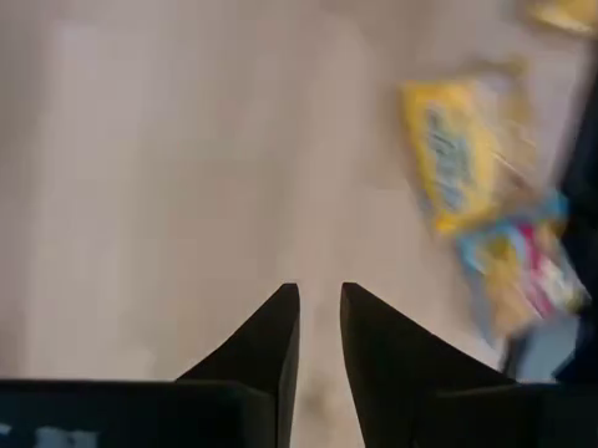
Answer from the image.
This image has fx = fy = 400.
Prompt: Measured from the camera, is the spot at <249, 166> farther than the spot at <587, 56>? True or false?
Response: false

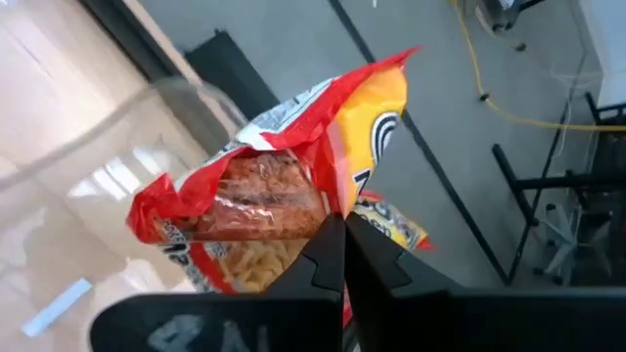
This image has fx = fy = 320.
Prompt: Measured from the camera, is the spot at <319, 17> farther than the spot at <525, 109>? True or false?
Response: false

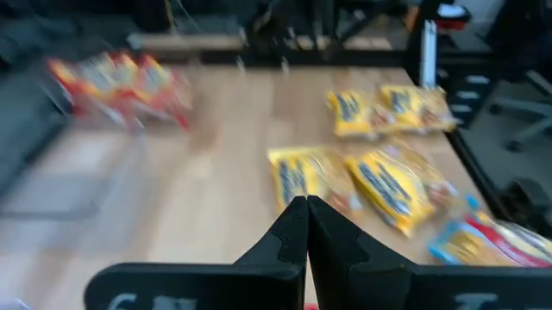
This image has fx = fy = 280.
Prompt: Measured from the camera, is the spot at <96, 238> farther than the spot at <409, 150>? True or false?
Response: false

